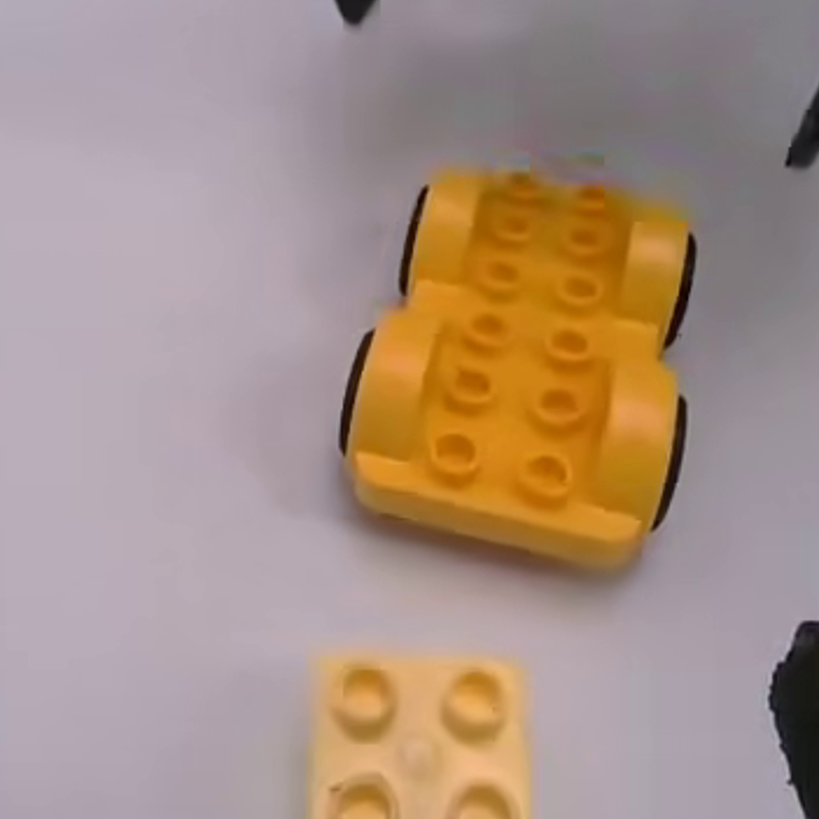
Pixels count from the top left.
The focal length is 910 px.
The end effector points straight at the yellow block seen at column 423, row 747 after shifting one centimetre right and four centimetres down.
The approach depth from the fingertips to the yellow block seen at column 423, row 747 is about two centimetres.
